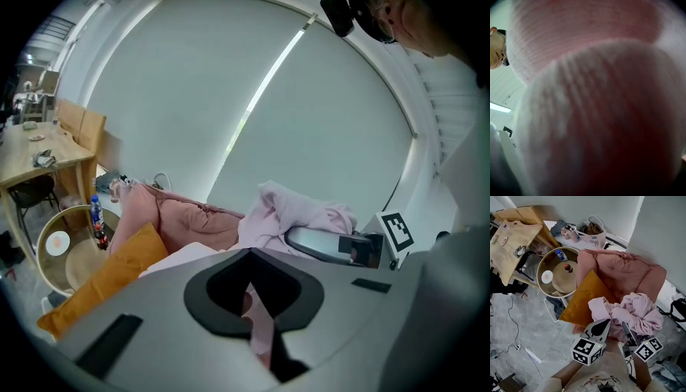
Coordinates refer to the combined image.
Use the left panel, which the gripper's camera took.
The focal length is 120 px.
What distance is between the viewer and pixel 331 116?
576 millimetres

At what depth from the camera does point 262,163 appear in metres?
0.682

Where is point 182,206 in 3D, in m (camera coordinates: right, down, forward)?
(-0.252, 0.047, 0.424)

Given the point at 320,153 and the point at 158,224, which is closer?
the point at 158,224

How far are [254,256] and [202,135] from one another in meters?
0.789

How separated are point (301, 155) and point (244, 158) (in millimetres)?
359

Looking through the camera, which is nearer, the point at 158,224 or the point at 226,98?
the point at 158,224

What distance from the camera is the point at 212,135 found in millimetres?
681

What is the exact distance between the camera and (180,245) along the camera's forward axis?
0.412 m

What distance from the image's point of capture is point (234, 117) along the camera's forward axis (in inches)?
25.34

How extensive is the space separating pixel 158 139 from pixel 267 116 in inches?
29.75

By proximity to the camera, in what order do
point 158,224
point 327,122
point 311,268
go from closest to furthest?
point 311,268 → point 158,224 → point 327,122

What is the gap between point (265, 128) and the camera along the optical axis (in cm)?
61.3

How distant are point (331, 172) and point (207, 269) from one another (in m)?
0.929

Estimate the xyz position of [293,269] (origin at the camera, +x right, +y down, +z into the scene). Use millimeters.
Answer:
(32, 50, 66)

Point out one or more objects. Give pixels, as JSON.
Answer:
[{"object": "cloth", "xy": [298, 211]}]

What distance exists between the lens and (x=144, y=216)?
0.318 meters

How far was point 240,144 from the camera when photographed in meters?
0.639
